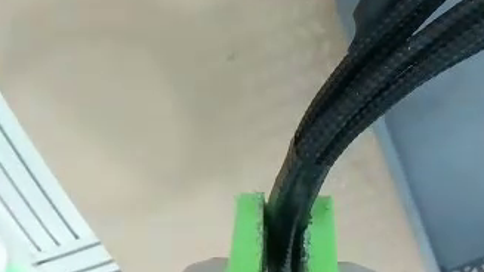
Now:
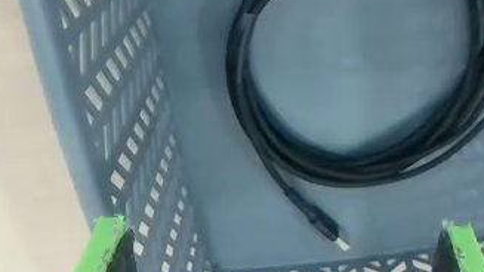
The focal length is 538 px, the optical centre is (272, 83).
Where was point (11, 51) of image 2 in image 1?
[268, 162]
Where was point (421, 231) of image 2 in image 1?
out of view
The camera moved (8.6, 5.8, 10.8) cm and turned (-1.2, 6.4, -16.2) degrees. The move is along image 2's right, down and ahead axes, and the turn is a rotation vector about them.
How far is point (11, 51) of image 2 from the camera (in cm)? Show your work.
Same point in image 1: (268, 162)
Lens distortion: too large to triangulate
Estimated depth ≈ 27.9 cm
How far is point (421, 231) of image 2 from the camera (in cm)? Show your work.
Same point in image 1: out of view, so can't triangulate
Estimated depth ≈ 33.4 cm
